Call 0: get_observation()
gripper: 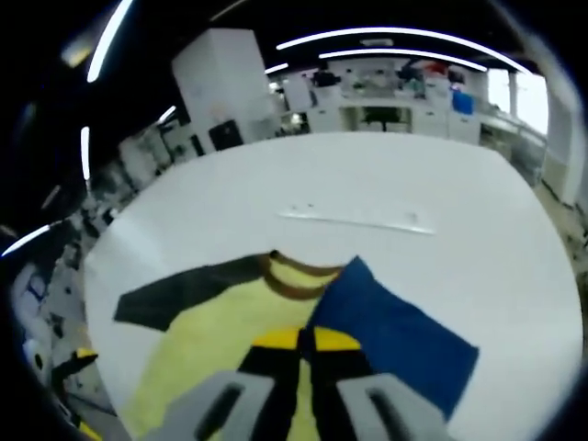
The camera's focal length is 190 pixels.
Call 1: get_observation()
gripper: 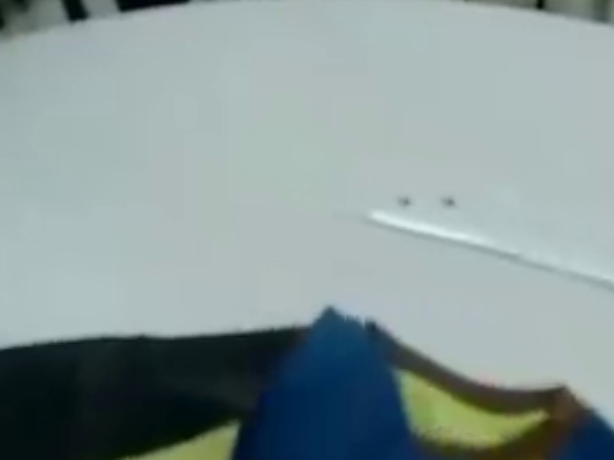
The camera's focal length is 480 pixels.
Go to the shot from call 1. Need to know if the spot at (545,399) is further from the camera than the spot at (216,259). no
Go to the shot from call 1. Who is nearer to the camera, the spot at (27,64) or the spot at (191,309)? The spot at (191,309), by the look of it.
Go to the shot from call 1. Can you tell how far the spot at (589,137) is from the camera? It's about 16.0 inches away.
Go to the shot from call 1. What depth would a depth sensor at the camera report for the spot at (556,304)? 10.8 inches from the camera.
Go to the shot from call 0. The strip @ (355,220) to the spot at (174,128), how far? It's about 233.6 inches.
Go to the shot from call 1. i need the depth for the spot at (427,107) The camera is 18.9 inches from the spot at (427,107).
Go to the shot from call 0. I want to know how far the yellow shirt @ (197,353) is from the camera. I'd estimate 8.1 inches.
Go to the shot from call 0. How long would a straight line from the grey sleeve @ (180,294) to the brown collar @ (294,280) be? Estimated: 8.8 inches.
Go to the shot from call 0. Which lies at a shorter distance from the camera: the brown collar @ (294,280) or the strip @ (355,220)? The brown collar sits closer.
